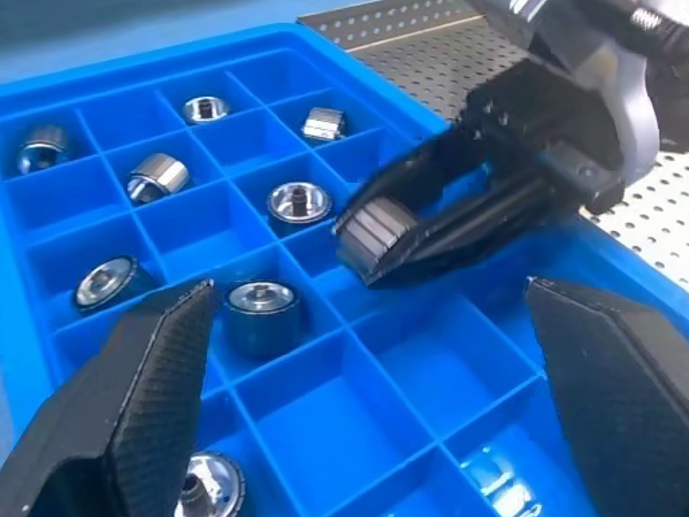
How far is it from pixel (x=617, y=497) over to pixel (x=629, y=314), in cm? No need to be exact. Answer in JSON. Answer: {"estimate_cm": 3}
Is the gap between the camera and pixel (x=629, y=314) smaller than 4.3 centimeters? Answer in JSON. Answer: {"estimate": false}
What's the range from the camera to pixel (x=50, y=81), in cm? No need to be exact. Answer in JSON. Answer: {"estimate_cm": 30}
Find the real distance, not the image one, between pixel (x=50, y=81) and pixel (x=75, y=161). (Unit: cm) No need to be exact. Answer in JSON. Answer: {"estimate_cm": 6}
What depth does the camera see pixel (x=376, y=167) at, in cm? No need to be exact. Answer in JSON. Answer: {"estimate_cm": 32}
